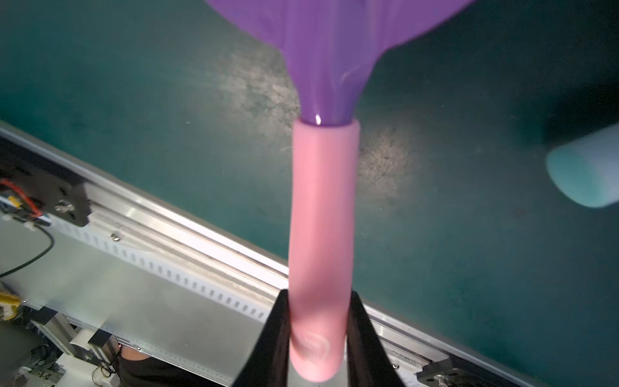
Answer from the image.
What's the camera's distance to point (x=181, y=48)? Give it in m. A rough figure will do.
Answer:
0.12 metres
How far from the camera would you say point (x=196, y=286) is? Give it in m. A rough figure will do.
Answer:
0.26 metres
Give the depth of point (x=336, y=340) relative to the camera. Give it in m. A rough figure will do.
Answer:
0.08 metres
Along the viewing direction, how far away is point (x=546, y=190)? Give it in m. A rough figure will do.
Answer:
0.12 metres
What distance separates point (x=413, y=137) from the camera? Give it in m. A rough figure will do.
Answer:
0.12 metres
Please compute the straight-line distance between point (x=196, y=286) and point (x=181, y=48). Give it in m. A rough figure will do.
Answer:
0.24 metres
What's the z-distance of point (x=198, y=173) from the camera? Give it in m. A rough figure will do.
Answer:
0.16 metres
